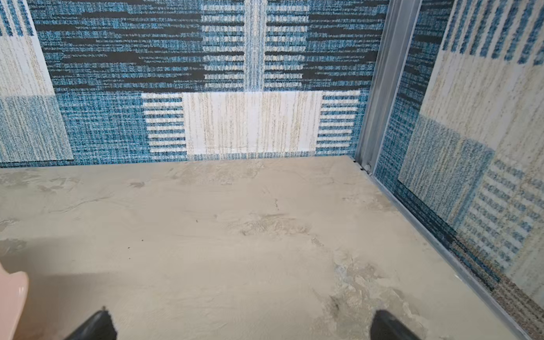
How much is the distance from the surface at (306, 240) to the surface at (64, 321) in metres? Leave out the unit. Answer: 0.249
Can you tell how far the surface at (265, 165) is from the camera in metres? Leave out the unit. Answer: 0.467
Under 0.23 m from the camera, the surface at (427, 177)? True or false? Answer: False.
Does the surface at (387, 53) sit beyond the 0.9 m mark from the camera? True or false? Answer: False.
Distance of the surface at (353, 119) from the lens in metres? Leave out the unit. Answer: 0.534
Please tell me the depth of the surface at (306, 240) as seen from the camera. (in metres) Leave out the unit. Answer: 0.319
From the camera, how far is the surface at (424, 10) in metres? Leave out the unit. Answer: 0.425
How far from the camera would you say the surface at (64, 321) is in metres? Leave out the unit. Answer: 0.204
